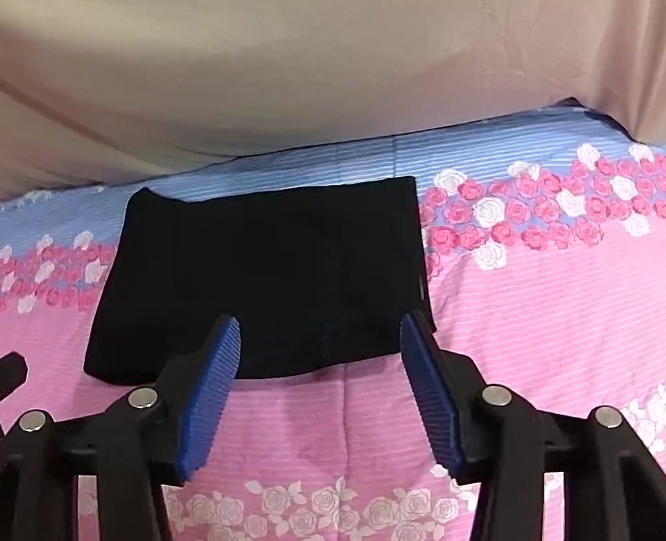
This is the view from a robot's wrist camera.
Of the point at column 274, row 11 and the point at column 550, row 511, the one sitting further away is the point at column 274, row 11.
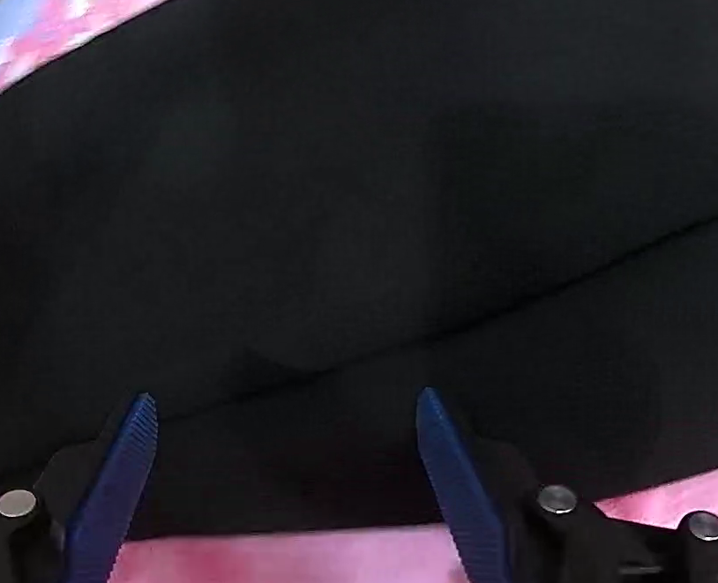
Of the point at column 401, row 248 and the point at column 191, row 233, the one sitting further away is the point at column 191, row 233.
